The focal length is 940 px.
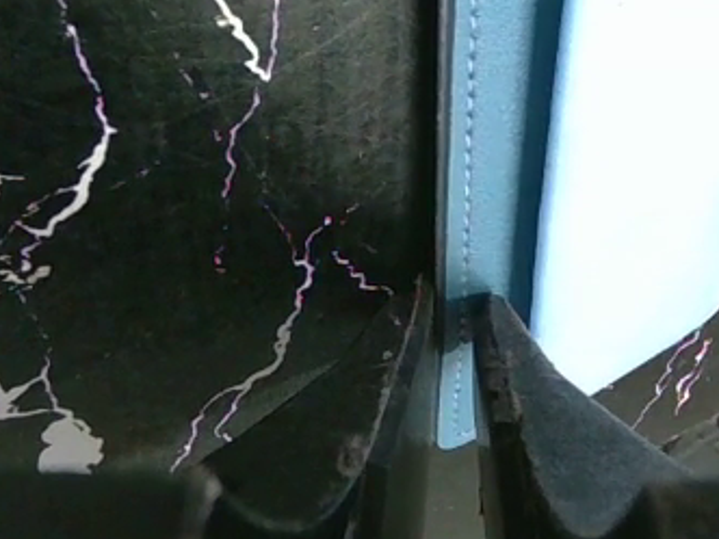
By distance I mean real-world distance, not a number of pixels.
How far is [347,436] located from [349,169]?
0.046 m

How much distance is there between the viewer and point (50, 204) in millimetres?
107

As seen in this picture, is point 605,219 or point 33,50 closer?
point 33,50

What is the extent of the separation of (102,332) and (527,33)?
0.065 m

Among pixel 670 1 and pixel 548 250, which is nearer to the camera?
pixel 670 1

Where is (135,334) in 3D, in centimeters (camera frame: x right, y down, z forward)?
(-2.9, 0.8, 12.6)

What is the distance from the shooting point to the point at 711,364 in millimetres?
228

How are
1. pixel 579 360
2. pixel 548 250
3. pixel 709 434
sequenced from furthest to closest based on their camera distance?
pixel 709 434 → pixel 579 360 → pixel 548 250

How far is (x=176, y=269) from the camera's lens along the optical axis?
122 millimetres

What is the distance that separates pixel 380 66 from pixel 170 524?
8.5cm

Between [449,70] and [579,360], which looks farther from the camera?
[579,360]

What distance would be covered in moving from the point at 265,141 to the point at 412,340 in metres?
0.032

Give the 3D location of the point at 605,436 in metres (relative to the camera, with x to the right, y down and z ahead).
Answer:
(0.023, 0.015, 0.087)

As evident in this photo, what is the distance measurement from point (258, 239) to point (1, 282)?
0.103 feet

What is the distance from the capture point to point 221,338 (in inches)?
5.30

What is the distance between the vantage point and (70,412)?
130 mm

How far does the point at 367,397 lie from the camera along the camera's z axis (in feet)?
0.328

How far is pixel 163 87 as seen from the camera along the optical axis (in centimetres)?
10.3

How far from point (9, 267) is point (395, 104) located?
1.96 inches

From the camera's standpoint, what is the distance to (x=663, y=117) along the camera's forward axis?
132mm

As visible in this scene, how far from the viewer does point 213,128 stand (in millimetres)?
110

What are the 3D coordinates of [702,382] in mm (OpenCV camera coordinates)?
(87, 29, 233)

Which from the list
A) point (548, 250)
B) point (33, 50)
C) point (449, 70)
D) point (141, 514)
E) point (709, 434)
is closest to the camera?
point (141, 514)
